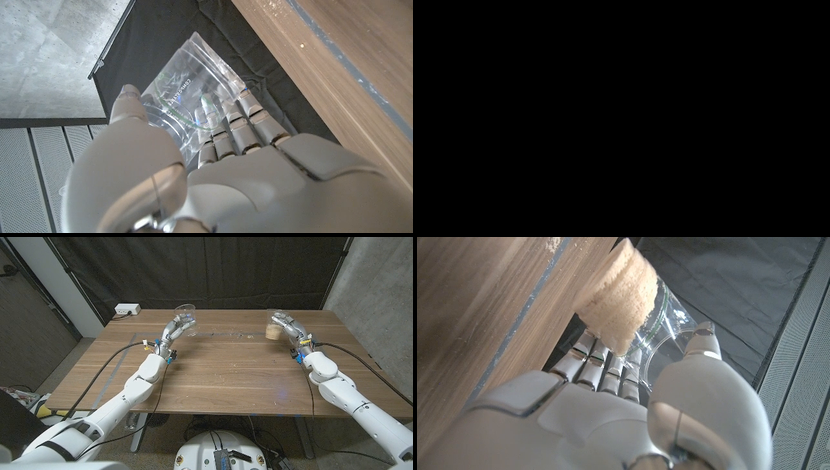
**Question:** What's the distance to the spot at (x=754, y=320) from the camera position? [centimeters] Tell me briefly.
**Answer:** Roughly 66.8 cm.

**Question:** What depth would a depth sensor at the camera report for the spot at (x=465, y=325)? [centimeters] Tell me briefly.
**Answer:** The camera is 16.0 cm from the spot at (x=465, y=325).

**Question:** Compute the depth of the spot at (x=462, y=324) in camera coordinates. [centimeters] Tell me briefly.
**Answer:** I'd estimate 15.7 cm.

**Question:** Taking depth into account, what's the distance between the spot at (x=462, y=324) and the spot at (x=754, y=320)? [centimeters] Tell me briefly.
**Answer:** ~94.0 cm

